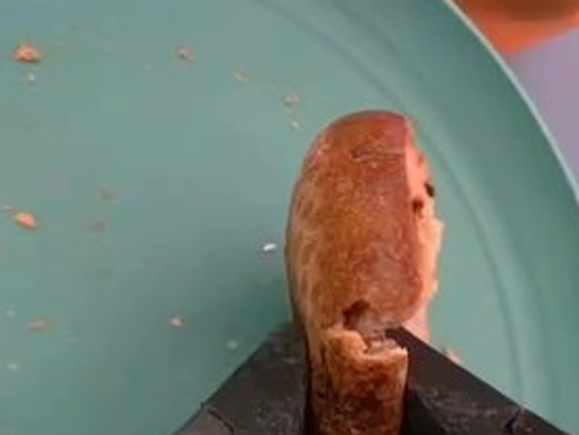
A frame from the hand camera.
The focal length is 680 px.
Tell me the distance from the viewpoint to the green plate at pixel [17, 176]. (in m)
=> 0.160 meters
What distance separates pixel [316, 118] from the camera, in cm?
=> 19.6 centimeters
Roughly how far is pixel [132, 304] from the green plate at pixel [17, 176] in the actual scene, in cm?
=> 4.1 centimeters
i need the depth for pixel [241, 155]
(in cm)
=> 18.4 centimeters
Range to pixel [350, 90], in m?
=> 0.201 meters
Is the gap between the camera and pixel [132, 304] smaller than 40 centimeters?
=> yes
